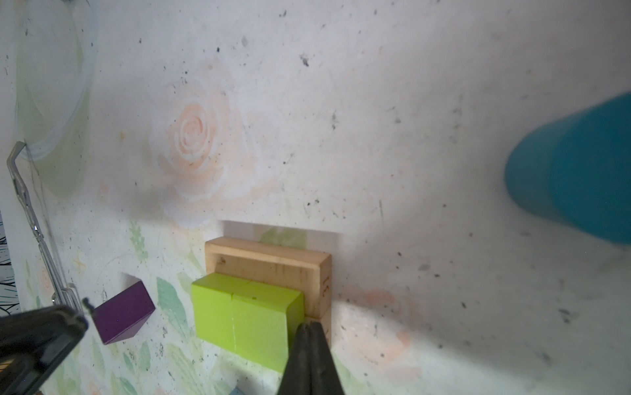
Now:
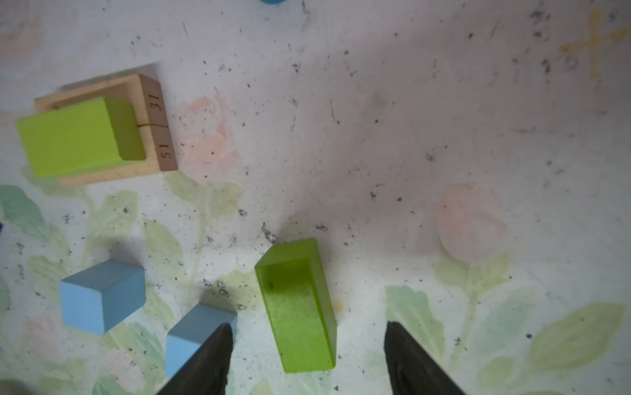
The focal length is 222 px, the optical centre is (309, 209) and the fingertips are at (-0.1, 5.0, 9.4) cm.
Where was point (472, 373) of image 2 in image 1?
out of view
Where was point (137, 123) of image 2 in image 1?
[306, 313]
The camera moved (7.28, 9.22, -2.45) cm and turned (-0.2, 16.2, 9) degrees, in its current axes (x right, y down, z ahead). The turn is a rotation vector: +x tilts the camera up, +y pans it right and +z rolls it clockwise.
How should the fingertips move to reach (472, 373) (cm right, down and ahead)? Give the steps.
In image 1: out of view, so can't triangulate
Estimated depth: about 13.6 cm
Right of the camera: about 10.1 cm
Down from the camera: about 9.4 cm
From the fingertips = (right, down, depth) - fingertips = (10.1, 9.4, 13.6) - (-0.1, 5.0, 9.4) = (10.2, 4.4, 4.2) cm
If I closed now, would that point be between the fingertips? no
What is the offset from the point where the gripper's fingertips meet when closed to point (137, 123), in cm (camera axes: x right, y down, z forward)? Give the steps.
In image 1: (306, 313)
Lens distortion: small
Corrected for the turn = (306, 313) rotated by (0.2, -16.2, -9) degrees = (259, 320)
Shift in y = 320 - 123 = 197 px
Pixels from centre = 320 - 209 = 111 px
Depth = (focal length * move down - pixels from centre * move ahead) / shift = (222 * 9.22 - 111 * (-2.45)) / 197 = (2046.84 - (-271.95)) / 197 = 2318.79 / 197 = 11.8 cm
Right of the camera: about -9.1 cm
Down from the camera: about -4.3 cm
From the fingertips = (right, down, depth) - fingertips = (-9.1, -4.3, 11.8) - (-0.1, 5.0, 9.4) = (-9.0, -9.3, 2.4) cm
If I closed now, would that point be between the fingertips? no
